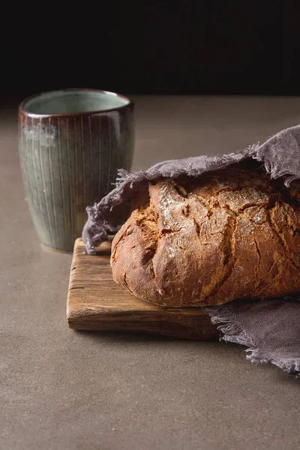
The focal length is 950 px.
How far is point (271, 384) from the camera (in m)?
0.546
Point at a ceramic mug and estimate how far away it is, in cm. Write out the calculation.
Pixel: (71, 157)
Opposite edges: (46, 245), (91, 89)
Size in the image = √((91 - 46)² + (245 - 89)²) = 162 px
Real size ≈ 11.5 cm
Depth = focal length · real size / size in the image = 950 · 11.5 / 162 = 67.4 cm
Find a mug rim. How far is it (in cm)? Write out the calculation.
Pixel: (73, 115)
Opposite edges: (19, 107), (133, 101)
Size in the image = √((133 - 19)² + (107 - 101)²) = 114 px
Real size ≈ 8.1 cm
Depth = focal length · real size / size in the image = 950 · 8.1 / 114 = 67.5 cm
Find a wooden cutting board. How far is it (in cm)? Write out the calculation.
Pixel: (124, 306)
Opposite edges: (70, 280), (217, 339)
Size in the image = √((217 - 70)² + (339 - 280)²) = 158 px
Real size ≈ 9.7 cm
Depth = focal length · real size / size in the image = 950 · 9.7 / 158 = 58.3 cm
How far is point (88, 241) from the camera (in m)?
0.644
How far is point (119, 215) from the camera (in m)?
0.657
